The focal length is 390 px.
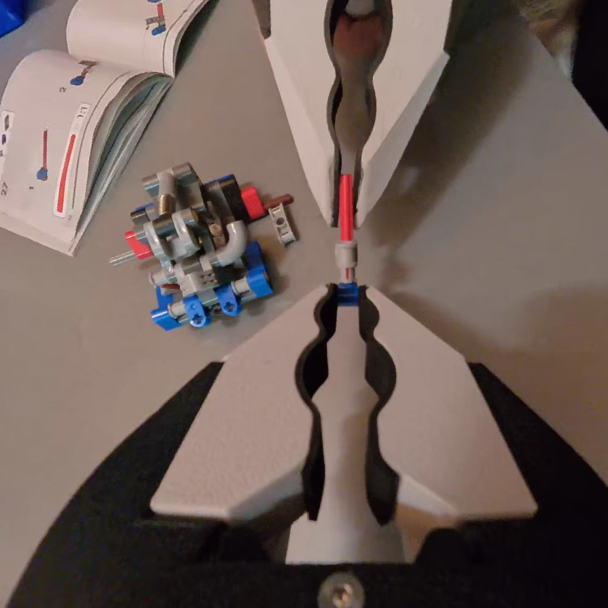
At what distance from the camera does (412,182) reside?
0.197 m

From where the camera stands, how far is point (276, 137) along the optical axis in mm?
237

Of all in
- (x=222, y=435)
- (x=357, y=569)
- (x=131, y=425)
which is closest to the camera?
(x=357, y=569)

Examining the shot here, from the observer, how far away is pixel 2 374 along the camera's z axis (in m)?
0.246

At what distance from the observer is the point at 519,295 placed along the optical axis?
0.160 metres

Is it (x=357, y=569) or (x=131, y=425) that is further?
(x=131, y=425)

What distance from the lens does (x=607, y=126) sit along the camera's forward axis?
0.180m

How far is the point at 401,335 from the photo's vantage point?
0.341 ft

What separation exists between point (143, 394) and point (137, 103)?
190 millimetres

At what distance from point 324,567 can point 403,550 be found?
0.116 metres

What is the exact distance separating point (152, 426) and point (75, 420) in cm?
16.7

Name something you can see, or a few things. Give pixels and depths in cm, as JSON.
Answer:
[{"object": "counter", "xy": [508, 269], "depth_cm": 16.6}, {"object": "red rod", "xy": [346, 205], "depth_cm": 14.2}]

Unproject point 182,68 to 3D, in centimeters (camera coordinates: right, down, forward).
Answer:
(-7.8, -15.7, 28.5)

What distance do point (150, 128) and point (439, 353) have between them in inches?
10.12

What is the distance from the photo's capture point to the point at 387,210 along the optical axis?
197 millimetres

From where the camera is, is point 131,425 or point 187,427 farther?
point 131,425

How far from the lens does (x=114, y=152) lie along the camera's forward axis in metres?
0.270

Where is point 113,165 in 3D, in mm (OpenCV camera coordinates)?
(-118, -86, 269)
